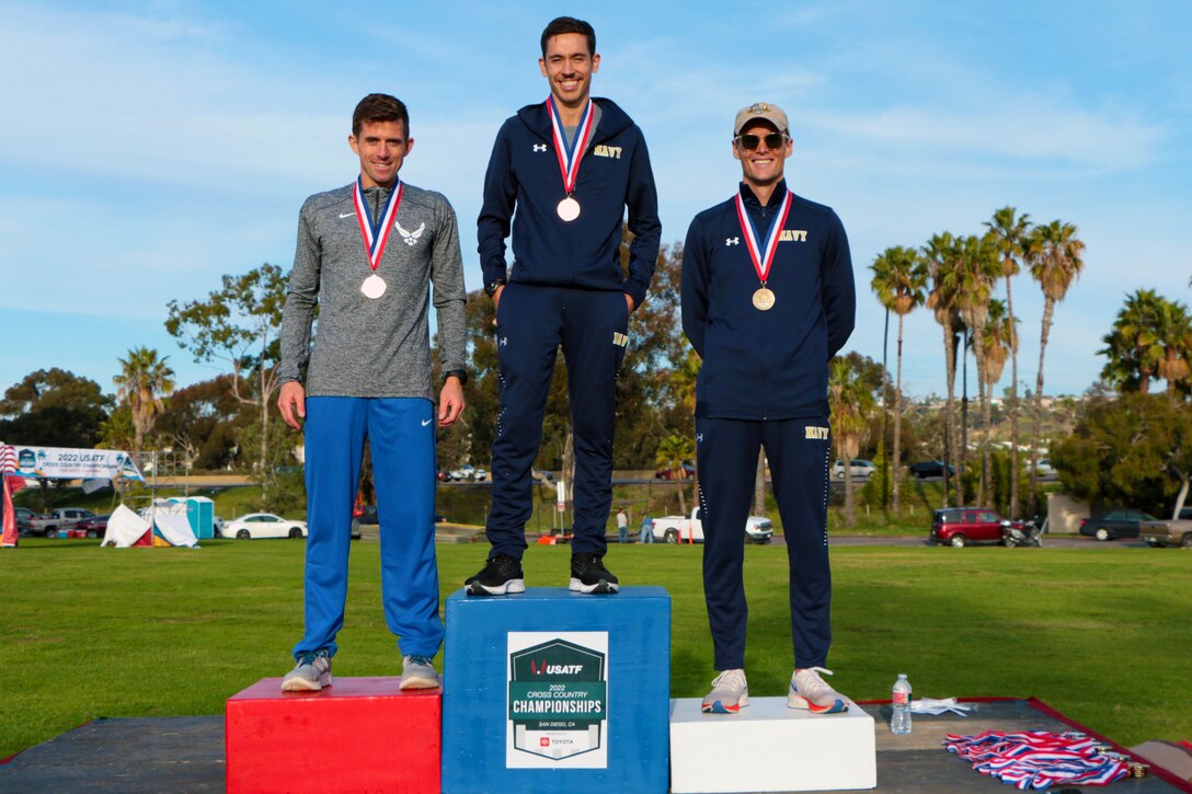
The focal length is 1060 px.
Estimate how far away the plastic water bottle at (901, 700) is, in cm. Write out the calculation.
Opposite edges: (901, 673), (900, 735)
Real span ≈ 29.4 cm
Apparent span = √((901 - 900)² + (735 - 673)²) = 62 px
Depth = focal length × real span / apparent span = 1060 × 29.4 / 62 = 502.6 cm
